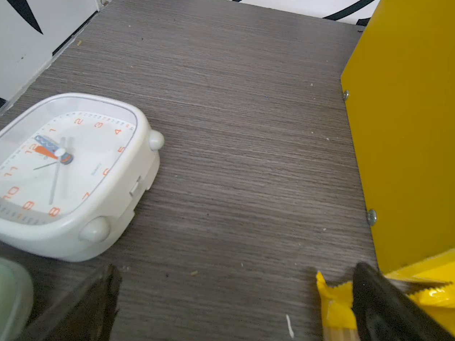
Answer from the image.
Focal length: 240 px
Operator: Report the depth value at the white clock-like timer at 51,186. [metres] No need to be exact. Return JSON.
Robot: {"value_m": 0.13}
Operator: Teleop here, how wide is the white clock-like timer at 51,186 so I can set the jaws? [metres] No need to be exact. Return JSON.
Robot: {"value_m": 0.10}
